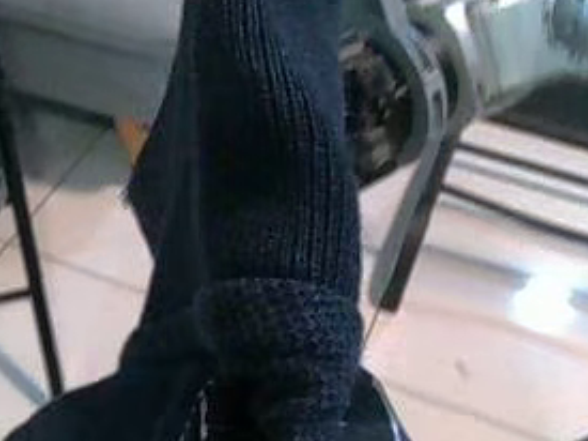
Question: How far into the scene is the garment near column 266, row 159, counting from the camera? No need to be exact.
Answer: ~9cm

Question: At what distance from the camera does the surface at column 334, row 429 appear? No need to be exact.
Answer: ~8cm

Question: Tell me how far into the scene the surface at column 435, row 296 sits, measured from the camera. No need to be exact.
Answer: ~123cm

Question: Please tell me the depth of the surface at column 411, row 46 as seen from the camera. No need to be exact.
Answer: ~34cm

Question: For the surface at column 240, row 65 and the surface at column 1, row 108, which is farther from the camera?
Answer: The surface at column 1, row 108

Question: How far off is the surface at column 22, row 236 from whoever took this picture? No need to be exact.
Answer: ~93cm

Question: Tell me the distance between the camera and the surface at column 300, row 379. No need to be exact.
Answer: ~8cm

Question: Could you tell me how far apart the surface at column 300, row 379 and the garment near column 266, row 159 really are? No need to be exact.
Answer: ~2cm

